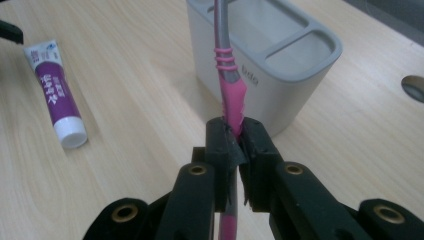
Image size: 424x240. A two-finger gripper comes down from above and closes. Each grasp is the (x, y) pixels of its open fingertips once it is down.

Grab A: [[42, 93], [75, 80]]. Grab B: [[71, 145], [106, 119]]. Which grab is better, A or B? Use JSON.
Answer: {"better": "A", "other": "finger_hits_object"}

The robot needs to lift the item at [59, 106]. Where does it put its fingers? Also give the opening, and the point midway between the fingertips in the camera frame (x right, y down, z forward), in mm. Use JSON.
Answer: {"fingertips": [[40, 95], [77, 78]], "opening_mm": 49, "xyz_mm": [-201, -44, 285]}

